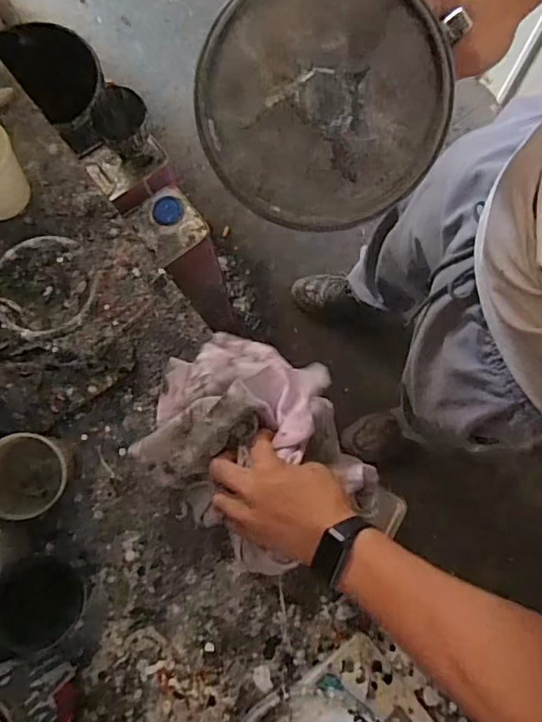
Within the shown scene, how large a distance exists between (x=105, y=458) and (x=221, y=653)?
225 mm

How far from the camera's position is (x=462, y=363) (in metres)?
0.561

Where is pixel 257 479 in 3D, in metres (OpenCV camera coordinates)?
(-0.012, 0.100, 0.477)

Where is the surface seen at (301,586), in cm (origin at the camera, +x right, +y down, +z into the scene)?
(3.1, 22.3, 55.8)

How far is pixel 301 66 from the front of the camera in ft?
0.648

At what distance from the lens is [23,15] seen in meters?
1.494

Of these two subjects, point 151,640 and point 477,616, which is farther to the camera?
point 151,640

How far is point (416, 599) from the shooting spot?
1.246 feet

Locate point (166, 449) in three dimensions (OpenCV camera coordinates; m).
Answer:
(-0.098, 0.081, 0.520)

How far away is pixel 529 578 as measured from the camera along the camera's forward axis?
1119 mm

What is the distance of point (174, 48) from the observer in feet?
4.567

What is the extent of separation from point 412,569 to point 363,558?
3.6 cm

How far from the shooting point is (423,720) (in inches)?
20.39

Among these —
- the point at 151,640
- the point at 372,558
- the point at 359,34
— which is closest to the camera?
the point at 359,34

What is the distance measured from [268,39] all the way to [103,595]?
20.75 inches

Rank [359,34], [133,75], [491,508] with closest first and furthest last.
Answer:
[359,34], [491,508], [133,75]

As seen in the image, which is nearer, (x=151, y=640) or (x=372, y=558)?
(x=372, y=558)

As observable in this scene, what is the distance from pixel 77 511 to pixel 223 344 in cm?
22.8

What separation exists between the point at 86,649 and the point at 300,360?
846 millimetres

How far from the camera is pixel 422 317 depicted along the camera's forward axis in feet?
2.081

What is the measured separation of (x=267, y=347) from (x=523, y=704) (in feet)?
1.274

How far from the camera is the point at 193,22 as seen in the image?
140.1cm

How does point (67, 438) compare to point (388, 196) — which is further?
point (67, 438)
